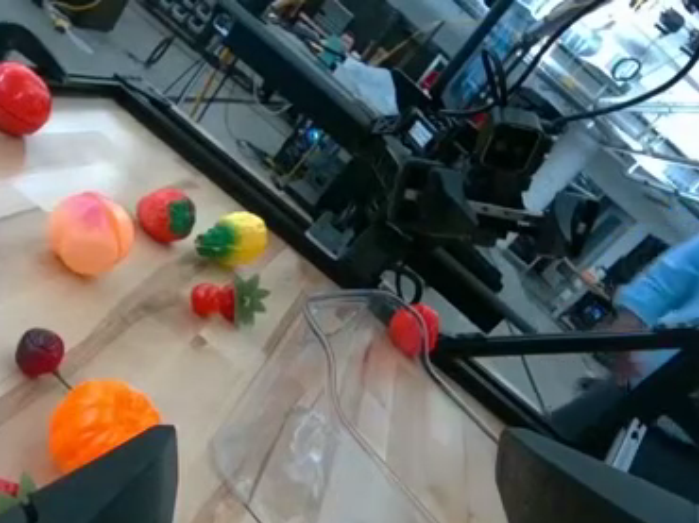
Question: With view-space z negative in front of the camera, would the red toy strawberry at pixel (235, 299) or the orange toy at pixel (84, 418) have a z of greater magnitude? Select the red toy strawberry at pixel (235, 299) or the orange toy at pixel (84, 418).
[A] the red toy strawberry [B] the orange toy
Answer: A

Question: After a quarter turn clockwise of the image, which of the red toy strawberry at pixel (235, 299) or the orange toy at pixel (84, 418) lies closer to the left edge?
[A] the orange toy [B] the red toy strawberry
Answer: A

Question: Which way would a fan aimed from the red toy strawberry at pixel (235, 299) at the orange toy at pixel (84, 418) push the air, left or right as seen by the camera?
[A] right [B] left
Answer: B

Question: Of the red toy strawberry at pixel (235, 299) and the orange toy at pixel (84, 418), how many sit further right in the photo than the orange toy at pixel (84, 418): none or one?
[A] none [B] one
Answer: B

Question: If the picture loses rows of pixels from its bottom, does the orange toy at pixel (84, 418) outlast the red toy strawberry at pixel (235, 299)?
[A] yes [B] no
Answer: B

